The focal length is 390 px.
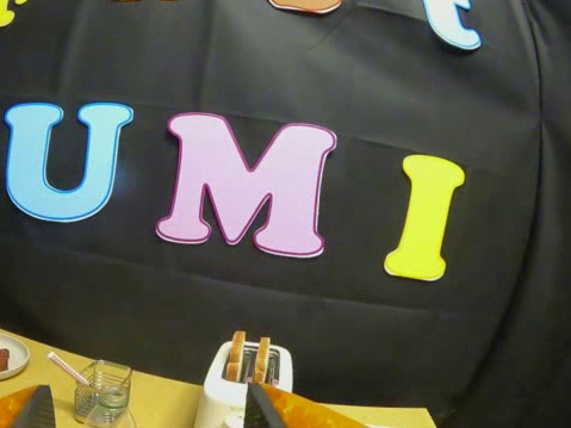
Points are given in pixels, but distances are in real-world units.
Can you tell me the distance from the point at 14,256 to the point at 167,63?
26.49 inches

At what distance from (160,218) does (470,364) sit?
87.7 cm

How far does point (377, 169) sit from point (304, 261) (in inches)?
10.87

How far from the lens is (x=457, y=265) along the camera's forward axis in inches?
33.54

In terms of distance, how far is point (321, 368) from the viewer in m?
0.829

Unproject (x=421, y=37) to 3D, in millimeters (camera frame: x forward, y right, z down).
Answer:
(861, 386, -496)

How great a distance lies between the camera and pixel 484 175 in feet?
2.819

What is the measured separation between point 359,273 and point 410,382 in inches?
13.87

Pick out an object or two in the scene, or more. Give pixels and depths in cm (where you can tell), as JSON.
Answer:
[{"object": "white toaster", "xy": [230, 407], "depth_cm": 46.1}, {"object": "clear glass cup", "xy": [104, 389]}]

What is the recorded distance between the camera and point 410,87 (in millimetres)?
855

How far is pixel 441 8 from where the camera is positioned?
0.865 metres

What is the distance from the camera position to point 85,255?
2.626 feet

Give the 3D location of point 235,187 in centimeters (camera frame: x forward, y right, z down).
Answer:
(81.2, -10.3, -6.3)

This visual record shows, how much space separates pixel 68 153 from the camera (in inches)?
31.59

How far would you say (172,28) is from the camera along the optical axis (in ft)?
2.708
